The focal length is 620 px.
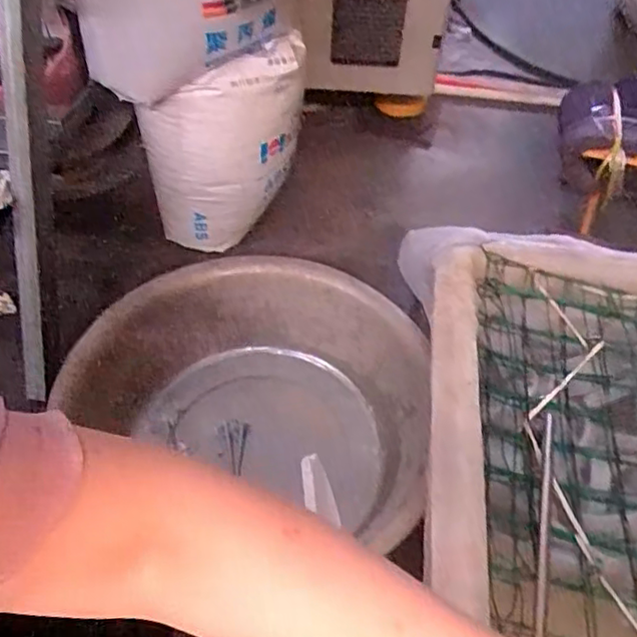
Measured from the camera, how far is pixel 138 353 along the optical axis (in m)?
1.117

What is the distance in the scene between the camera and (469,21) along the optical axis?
2058mm

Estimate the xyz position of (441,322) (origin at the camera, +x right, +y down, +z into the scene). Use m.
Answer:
(0.173, 0.005, 0.879)

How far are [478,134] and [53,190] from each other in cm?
103.4

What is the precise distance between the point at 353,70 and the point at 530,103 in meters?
0.591

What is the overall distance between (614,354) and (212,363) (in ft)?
2.193

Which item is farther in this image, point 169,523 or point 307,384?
point 307,384

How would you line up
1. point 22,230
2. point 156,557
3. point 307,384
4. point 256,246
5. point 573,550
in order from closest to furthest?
point 156,557, point 573,550, point 22,230, point 307,384, point 256,246

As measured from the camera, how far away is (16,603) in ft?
0.804

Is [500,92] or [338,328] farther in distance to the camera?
[500,92]

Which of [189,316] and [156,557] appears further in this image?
[189,316]

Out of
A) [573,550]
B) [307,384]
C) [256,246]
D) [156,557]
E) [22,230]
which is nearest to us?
[156,557]

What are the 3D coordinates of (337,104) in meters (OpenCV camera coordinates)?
(0.045, -0.517, 1.506)

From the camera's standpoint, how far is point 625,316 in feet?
3.106

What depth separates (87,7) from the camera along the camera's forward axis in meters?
1.248

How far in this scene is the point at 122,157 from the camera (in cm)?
125.2

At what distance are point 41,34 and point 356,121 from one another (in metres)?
0.719

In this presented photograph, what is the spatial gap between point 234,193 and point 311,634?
1.046 metres

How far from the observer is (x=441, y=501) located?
2.226ft

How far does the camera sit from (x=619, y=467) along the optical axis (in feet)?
2.667

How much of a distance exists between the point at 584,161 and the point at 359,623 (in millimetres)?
1249

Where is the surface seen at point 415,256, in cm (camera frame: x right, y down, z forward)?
(16.8, -10.7, 108.1)

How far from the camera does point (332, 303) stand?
1.055 meters
